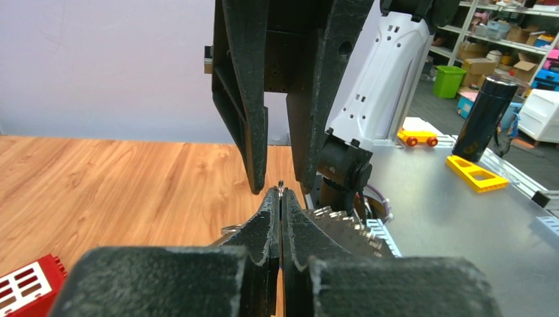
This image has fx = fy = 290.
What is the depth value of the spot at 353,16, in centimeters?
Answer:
Its depth is about 13.9 cm.
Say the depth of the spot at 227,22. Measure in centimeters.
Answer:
The depth is 12.8 cm.
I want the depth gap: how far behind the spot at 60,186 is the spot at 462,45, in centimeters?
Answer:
By about 342.4 cm.
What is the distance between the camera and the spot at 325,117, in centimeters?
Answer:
Roughly 15.6 cm from the viewpoint.
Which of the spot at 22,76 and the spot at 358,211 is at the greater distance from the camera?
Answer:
Looks like the spot at 22,76.
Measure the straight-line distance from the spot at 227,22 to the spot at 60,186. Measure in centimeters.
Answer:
Looks like 54.3 cm.
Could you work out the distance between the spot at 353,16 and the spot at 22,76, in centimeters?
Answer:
Best guess: 79.9 cm.
